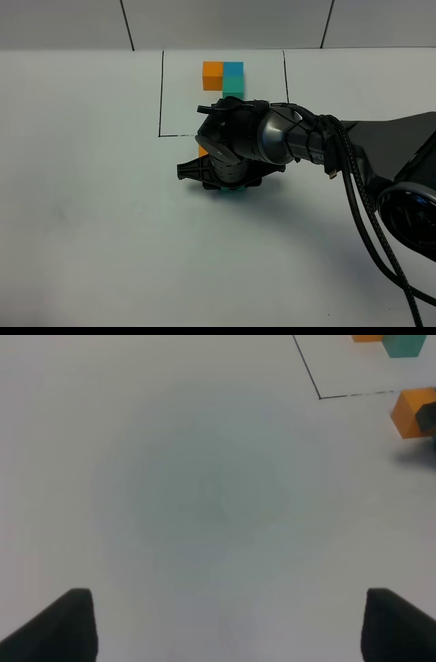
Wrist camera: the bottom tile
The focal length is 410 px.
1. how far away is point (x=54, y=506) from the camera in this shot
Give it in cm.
43 cm.
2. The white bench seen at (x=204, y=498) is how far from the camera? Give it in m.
0.43 m.
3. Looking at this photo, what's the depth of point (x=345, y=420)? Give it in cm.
50 cm.
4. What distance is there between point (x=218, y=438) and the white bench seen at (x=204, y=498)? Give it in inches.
4 in.
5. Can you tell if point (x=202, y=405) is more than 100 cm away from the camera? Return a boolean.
False
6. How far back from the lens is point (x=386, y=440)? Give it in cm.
48 cm.
